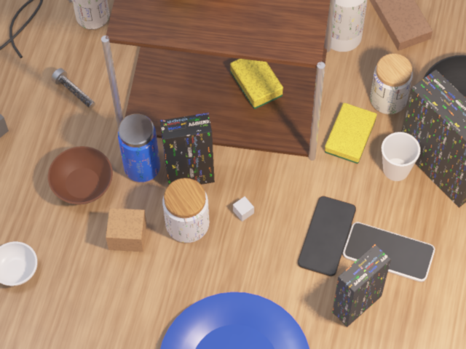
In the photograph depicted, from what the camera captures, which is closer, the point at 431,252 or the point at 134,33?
the point at 134,33

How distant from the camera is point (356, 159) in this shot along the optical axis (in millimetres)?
2320

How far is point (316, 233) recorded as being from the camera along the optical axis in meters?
2.262

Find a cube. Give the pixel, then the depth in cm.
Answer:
(243, 209), 226.5 cm

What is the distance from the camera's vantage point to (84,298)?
221.9 cm

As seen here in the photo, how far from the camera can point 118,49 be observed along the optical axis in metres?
2.455

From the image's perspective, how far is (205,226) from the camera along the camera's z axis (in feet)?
7.365

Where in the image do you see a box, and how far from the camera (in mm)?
(126, 230), 2218 mm

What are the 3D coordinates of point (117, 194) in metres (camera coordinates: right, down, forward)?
(-0.211, 0.037, 2.312)

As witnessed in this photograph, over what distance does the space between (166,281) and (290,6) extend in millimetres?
531

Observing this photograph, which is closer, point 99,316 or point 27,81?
point 99,316

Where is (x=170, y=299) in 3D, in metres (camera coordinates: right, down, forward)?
(-0.110, 0.220, 2.216)

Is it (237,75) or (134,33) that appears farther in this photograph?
(237,75)

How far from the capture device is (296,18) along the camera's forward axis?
6.883ft

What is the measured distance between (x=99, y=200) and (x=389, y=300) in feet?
1.815

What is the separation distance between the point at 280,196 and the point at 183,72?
318mm

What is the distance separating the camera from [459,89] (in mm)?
2401

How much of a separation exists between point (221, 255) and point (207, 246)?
32 mm

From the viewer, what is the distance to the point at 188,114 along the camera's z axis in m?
2.375
